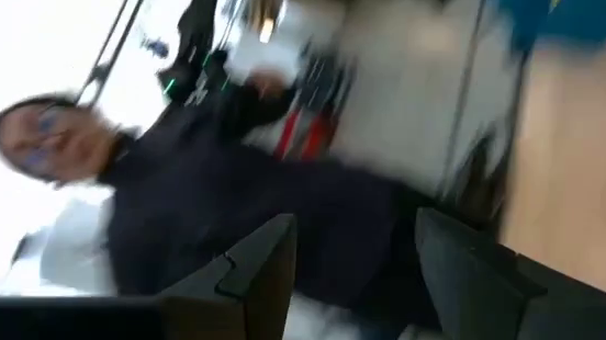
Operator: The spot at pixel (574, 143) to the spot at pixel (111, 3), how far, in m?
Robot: 2.68 metres
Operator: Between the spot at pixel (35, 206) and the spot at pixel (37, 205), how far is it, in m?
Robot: 0.01 metres
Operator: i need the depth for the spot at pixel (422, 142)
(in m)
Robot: 2.55 metres
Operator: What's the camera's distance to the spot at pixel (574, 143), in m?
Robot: 0.29 metres
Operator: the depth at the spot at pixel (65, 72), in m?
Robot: 2.24 metres
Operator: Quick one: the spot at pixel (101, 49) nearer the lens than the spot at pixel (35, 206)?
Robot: No
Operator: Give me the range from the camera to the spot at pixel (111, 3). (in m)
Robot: 2.29 metres
